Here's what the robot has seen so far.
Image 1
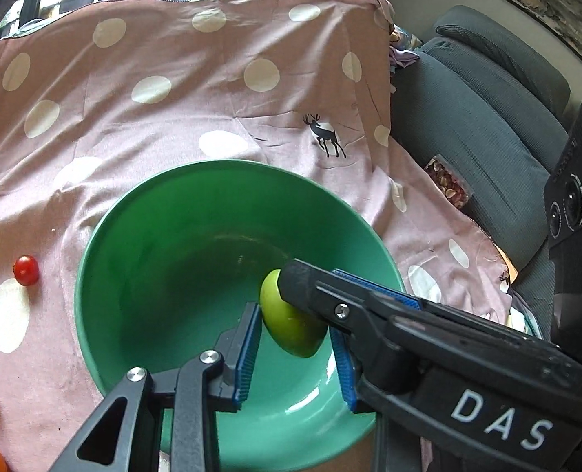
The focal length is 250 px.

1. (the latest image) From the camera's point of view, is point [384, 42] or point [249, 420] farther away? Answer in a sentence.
Ranking point [249, 420] and point [384, 42] by depth, the farther comes out as point [384, 42].
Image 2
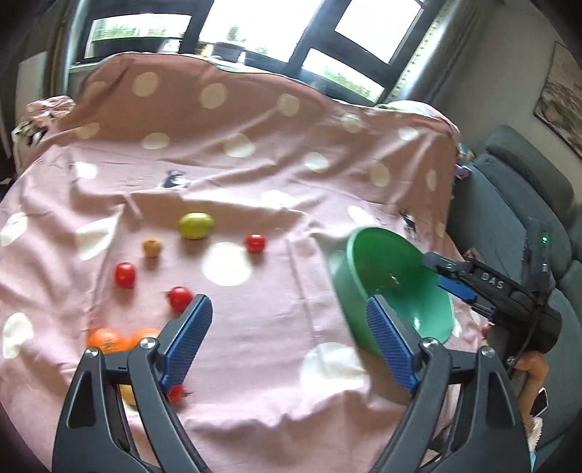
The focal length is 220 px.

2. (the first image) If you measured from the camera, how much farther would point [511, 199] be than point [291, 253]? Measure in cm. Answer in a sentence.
The additional distance from the camera to point [511, 199], beyond point [291, 253], is 18.9 centimeters.
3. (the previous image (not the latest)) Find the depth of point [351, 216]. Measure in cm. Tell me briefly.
Point [351, 216] appears at a camera distance of 19.7 centimeters.
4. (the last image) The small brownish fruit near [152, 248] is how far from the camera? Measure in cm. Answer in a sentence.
The camera is separated from the small brownish fruit near [152, 248] by 22.7 centimeters.
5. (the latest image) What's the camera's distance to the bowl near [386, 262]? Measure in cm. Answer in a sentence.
Along the camera's viewing axis, the bowl near [386, 262] is 36.4 centimeters out.
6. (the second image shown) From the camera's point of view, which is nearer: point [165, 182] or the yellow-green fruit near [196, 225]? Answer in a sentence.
Comparing how far point [165, 182] and the yellow-green fruit near [196, 225] are from the camera, the nearer is the yellow-green fruit near [196, 225].
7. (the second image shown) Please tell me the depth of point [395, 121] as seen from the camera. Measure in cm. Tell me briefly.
Point [395, 121] appears at a camera distance of 60.3 centimeters.
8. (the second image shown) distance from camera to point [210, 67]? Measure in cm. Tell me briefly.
Along the camera's viewing axis, point [210, 67] is 40.2 centimeters out.
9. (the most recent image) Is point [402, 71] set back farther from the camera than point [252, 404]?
yep
